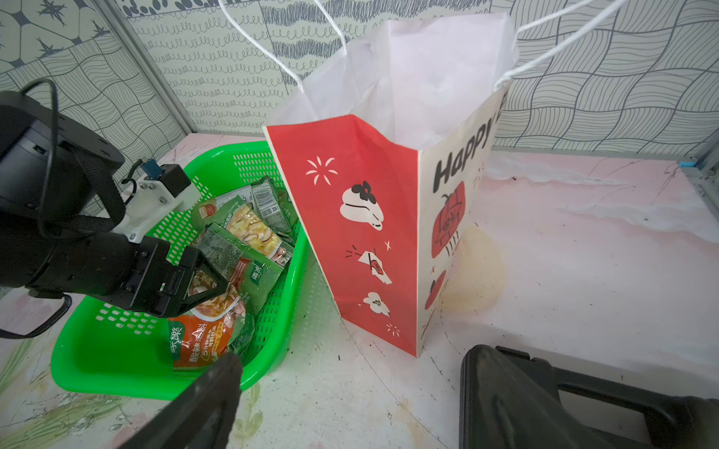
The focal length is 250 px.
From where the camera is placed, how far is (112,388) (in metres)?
0.233

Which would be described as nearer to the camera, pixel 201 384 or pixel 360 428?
pixel 201 384

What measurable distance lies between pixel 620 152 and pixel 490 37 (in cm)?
43.9

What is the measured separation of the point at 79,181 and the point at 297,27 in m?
0.453

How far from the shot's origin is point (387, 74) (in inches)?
11.33

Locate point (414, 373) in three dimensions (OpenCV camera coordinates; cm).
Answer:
(6.8, 16.5, 29.0)

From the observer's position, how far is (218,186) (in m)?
0.491

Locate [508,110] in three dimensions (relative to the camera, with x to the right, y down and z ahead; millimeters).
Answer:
(293, -196, 484)

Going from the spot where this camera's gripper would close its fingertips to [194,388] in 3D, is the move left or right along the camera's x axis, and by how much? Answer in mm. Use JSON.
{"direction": "left", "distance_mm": 48}

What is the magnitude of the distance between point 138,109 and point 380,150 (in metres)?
0.826

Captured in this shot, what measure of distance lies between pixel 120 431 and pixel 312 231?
341 mm

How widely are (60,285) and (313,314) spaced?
24.5cm

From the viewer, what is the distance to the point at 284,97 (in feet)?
2.013

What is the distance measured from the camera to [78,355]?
0.260m

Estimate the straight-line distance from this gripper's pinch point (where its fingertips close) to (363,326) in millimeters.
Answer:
240

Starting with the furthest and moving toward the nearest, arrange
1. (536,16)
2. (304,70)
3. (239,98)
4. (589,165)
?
(239,98) → (304,70) → (589,165) → (536,16)

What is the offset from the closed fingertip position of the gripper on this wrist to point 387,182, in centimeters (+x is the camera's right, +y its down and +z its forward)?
(1.8, -7.1, 5.1)

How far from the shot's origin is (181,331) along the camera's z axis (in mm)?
323

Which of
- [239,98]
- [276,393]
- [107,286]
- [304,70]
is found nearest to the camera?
[107,286]

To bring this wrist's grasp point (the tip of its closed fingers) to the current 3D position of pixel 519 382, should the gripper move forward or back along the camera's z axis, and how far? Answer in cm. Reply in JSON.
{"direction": "back", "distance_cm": 2.2}

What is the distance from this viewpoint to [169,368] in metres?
0.322

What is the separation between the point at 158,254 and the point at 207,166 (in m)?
0.268

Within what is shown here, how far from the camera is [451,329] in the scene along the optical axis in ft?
1.026

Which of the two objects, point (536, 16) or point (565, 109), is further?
point (565, 109)

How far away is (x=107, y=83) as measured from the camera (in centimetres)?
59.8

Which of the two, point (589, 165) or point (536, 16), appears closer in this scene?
point (536, 16)

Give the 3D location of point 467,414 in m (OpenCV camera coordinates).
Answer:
(0.097, 0.160, 0.221)
